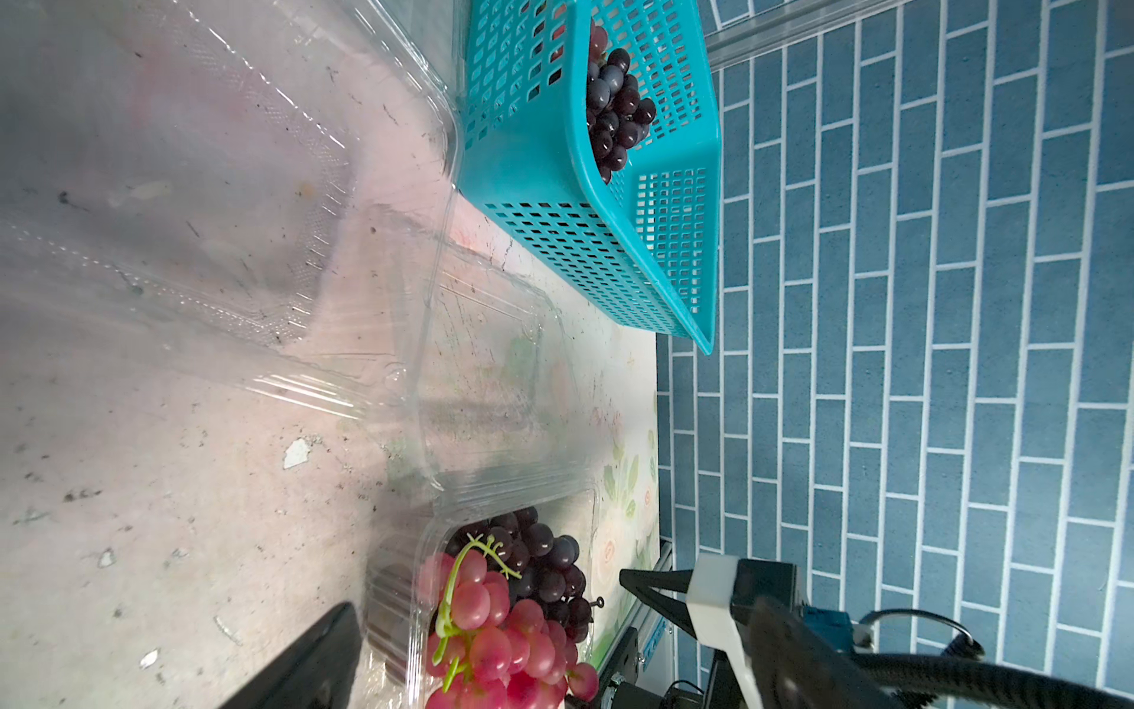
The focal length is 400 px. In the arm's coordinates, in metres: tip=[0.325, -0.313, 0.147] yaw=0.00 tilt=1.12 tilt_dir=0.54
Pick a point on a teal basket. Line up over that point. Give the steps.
Teal basket: pixel (628, 237)
Going straight down, the gripper lands at: (267, 516)
Gap right in the image ≈ 0.118 m
Gap up in the image ≈ 0.122 m
Image right, in the arm's axes = (cos(yaw), sin(yaw)) = (cos(0.00), sin(0.00)) = (1.000, 0.000)
Image up, in the arm's axes = (-sin(yaw), cos(yaw)) = (0.000, 1.000)
Move = gap right × image right + gap up × image up = 0.118 × (1.000, 0.000) + 0.122 × (0.000, 1.000) = (0.118, 0.122) m
Goal = tip + move = (0.325, -0.313) + (0.118, 0.122) = (0.443, -0.191) m
Distance to move = √(0.118² + 0.122²) = 0.170 m
Lined up to begin with (within 0.02 m)? 0.170 ≥ 0.02, so no
